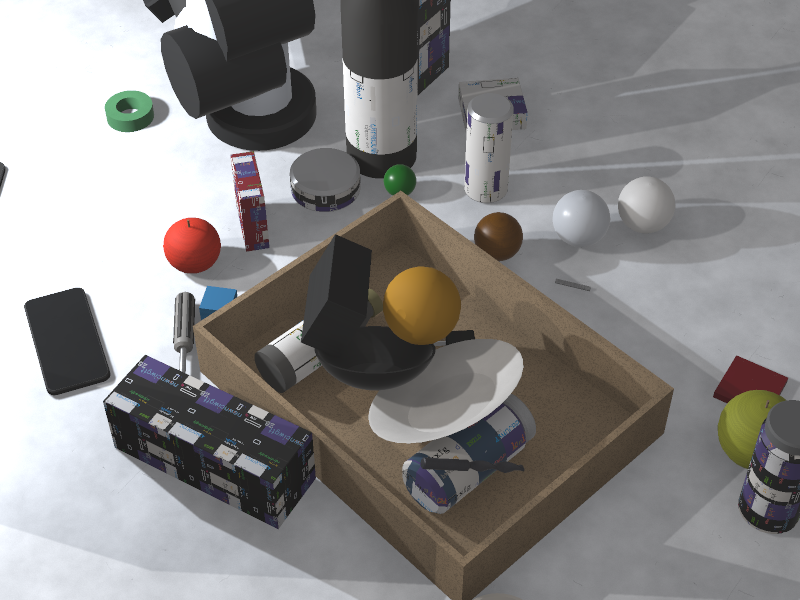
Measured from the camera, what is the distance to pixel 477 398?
141.3 centimetres

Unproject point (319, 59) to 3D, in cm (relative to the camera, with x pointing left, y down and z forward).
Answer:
(10.8, -32.4, 188.7)

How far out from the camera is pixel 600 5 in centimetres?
196.8

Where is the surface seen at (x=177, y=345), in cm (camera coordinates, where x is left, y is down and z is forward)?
(24.2, 5.0, 152.4)

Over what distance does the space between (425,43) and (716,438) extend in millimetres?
648

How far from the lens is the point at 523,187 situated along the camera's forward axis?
67.59 inches

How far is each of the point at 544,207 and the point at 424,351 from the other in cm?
31.3

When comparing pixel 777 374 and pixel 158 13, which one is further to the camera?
pixel 158 13

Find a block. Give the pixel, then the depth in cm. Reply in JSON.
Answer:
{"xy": [337, 296], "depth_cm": 141.0}

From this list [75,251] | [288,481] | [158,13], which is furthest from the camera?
[158,13]

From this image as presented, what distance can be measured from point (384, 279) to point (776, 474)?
20.17 inches

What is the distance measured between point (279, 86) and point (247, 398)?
0.457m

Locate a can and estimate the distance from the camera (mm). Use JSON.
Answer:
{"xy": [488, 147], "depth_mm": 1627}

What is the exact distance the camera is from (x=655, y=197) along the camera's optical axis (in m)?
1.615

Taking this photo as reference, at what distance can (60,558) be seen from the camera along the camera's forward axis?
1364 millimetres

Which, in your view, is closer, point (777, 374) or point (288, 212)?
point (777, 374)

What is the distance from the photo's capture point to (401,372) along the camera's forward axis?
4.599ft

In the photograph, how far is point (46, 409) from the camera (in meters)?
1.487

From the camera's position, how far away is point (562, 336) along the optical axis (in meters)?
1.498
